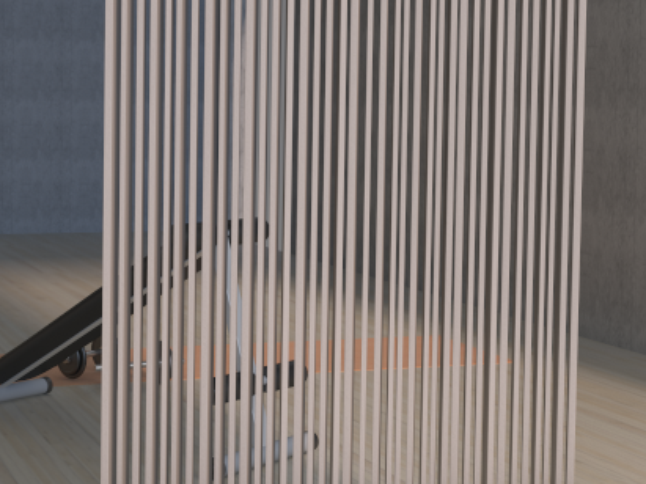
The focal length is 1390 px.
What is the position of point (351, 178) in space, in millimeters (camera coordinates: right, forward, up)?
(58, 2961, 135)

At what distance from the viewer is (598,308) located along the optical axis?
6.87m

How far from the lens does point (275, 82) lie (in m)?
2.87

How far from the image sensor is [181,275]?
112 inches

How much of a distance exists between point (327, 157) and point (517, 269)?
1.72ft

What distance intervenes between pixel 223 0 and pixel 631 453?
2.53 meters

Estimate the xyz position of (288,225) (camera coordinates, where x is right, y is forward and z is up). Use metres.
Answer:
(-0.07, 2.91, 0.03)

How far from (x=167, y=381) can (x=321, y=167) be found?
706 centimetres

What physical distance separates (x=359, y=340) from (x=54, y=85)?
563 centimetres

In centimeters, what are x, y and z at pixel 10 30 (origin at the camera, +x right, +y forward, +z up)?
(-258, 1128, 175)

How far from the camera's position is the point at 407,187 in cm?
865

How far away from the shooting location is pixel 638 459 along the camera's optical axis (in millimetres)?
4620

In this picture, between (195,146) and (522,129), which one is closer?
(195,146)

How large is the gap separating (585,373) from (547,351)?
2.94m

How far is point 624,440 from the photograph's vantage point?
487 cm

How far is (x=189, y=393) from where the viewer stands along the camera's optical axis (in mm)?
2863

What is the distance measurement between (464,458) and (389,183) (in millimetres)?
5816

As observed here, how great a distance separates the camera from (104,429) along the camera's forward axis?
2.80 metres

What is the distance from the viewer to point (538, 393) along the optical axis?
10.5 ft
